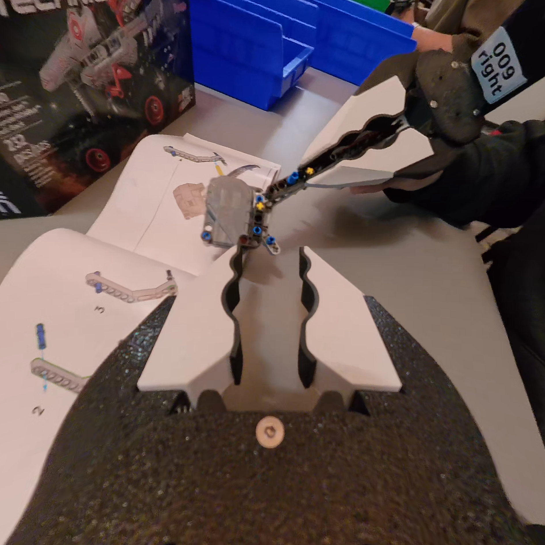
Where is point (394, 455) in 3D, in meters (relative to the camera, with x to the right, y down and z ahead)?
(0.025, 0.037, 0.046)

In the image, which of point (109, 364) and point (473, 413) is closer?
point (109, 364)

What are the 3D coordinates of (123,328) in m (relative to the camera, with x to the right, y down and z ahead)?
(-0.091, 0.034, 0.142)

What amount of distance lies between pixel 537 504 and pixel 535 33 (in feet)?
0.99

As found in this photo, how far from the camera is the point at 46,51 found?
0.15 meters

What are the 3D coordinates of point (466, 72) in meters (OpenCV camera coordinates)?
(0.152, -0.155, 0.181)

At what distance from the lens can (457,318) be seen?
229mm

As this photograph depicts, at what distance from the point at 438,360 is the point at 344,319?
6.92 inches

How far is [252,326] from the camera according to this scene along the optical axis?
0.595 ft

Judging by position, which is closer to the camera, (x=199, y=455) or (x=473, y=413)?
(x=199, y=455)

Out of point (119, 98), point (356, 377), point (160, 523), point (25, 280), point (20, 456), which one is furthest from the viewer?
point (119, 98)

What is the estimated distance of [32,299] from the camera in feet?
0.46

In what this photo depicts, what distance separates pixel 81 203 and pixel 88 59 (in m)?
0.11

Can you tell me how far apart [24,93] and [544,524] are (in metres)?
0.44

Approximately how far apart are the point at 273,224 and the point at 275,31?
25.6 centimetres

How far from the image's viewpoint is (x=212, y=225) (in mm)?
154

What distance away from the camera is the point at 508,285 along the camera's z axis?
24.9cm

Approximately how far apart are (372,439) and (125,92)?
312 millimetres

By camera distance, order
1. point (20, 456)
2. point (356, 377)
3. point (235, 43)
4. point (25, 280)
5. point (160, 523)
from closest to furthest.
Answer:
1. point (160, 523)
2. point (356, 377)
3. point (20, 456)
4. point (25, 280)
5. point (235, 43)

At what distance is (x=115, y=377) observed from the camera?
64 millimetres

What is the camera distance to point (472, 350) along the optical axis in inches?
8.34

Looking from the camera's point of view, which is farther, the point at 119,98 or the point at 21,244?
the point at 119,98

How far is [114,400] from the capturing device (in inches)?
2.32
